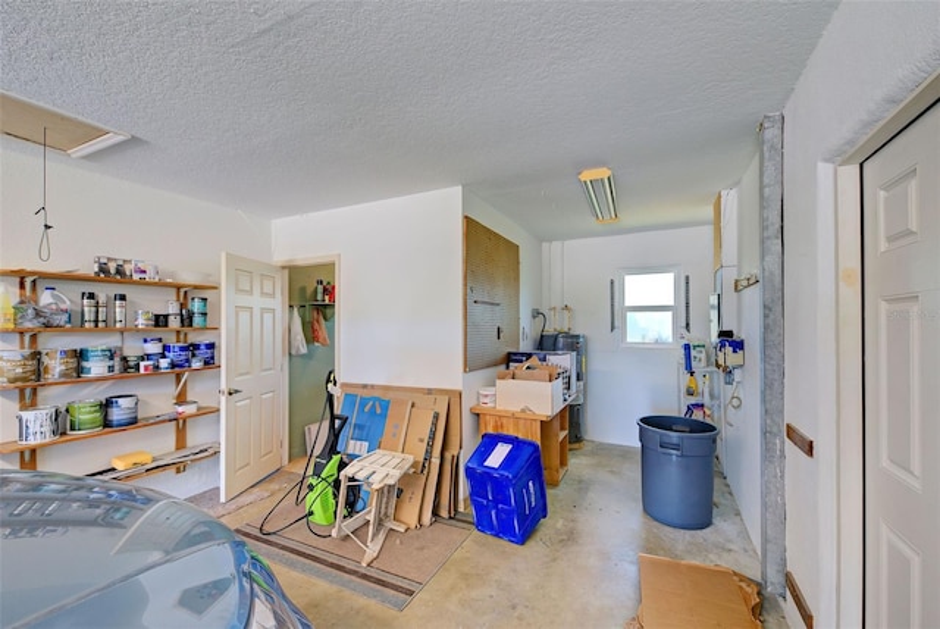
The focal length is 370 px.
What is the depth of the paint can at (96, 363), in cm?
254.3
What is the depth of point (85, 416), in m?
2.492
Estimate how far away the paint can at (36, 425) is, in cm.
228.7
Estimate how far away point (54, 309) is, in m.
2.418
